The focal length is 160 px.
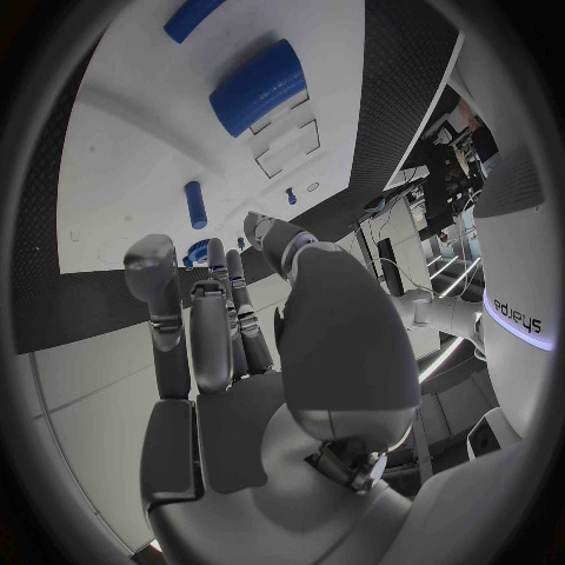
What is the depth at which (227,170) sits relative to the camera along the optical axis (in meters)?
0.156

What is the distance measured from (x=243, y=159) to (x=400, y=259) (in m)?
1.544

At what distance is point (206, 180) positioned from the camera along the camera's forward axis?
0.485 feet

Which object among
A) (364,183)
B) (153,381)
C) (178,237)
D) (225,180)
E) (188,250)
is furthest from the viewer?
(153,381)

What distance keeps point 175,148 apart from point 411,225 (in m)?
1.719

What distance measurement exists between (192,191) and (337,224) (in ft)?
2.281

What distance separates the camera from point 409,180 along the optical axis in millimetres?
491

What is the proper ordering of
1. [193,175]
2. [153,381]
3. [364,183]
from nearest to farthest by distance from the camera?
1. [193,175]
2. [364,183]
3. [153,381]

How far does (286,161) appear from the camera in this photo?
6.37 inches

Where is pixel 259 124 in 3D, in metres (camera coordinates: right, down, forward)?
(-0.018, -0.110, 0.113)

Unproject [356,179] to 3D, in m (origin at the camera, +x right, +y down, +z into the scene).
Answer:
(0.181, -0.192, 0.322)

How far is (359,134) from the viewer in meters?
0.184

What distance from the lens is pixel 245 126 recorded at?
0.091 meters

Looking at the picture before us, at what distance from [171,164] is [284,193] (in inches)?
7.21

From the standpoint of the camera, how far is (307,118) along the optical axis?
0.390 ft

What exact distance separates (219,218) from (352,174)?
284 mm

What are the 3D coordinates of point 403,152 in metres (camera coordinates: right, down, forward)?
(0.287, -0.239, 0.256)

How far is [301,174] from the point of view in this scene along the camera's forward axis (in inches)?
8.78

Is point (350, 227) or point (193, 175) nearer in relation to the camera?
point (193, 175)

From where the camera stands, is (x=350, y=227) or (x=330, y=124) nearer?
(x=330, y=124)

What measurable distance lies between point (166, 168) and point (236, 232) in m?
0.202

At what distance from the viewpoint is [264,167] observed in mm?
156

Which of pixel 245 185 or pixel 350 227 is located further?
pixel 350 227
